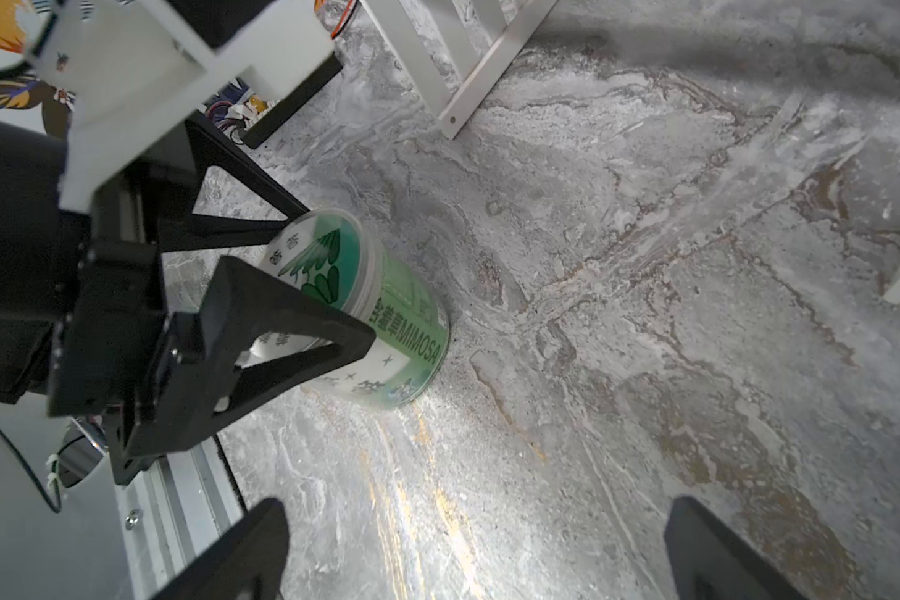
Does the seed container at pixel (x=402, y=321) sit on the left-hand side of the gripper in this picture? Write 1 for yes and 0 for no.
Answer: 1
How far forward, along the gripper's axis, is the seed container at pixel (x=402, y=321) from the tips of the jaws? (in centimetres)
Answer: ~12.6 cm
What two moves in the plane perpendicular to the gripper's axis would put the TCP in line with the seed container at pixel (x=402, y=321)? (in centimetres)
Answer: left 4.4 cm and down 2.6 cm
